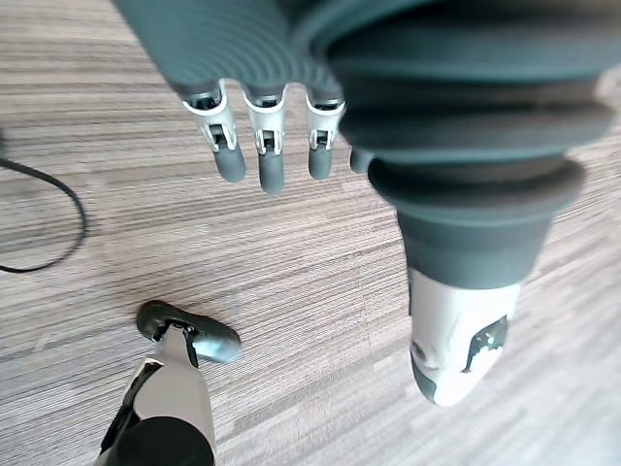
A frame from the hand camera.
> Verify: the spot at pixel (x=477, y=127) has smaller depth from the camera than the spot at pixel (x=90, y=390). (Y/N)
Y
> What depth does the camera see the spot at pixel (x=548, y=327) at? No need to be exact.
~1194 millimeters
> Please determine whether the spot at pixel (x=542, y=210) is closer to the camera than the spot at pixel (x=540, y=362). (Y/N)
Y
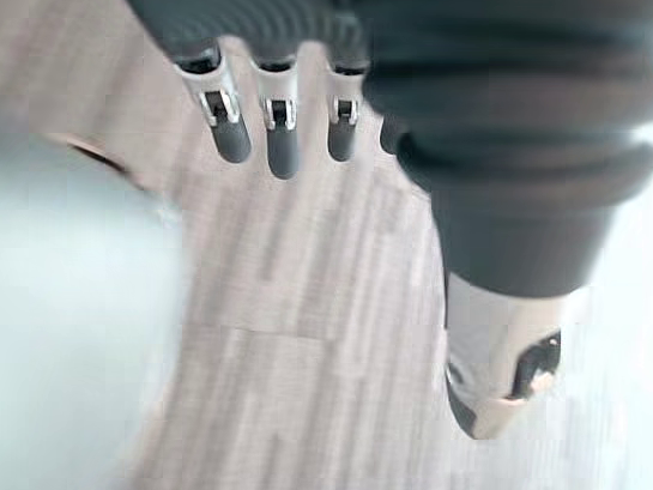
> Verify: the spot at pixel (x=231, y=126) has smaller depth from the camera than the spot at pixel (x=243, y=328). (Y/N)
Y
> What depth does the camera see the spot at pixel (x=48, y=107) at? No need to be exact.
~483 millimeters
> Please determine whether the spot at pixel (x=230, y=346) is closer to the camera than the spot at pixel (x=19, y=228). (Y/N)
N
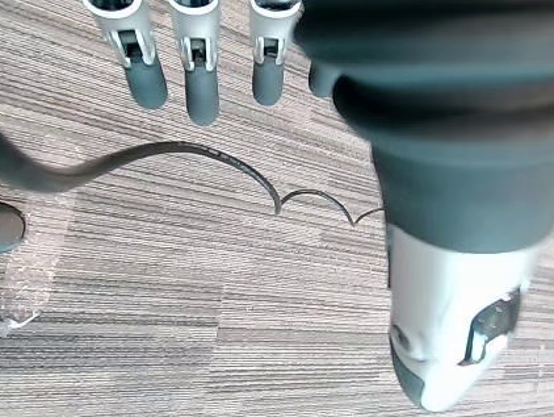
> Verify: the spot at pixel (x=313, y=155) has smaller depth from the camera than the spot at pixel (x=271, y=50). (Y/N)
N
> What depth does the camera see the spot at pixel (x=393, y=176) at? No need to be exact.
~68 millimeters
> Please determine whether the spot at pixel (x=152, y=355) is closer to the camera than the spot at pixel (x=524, y=407). (Y/N)
Y
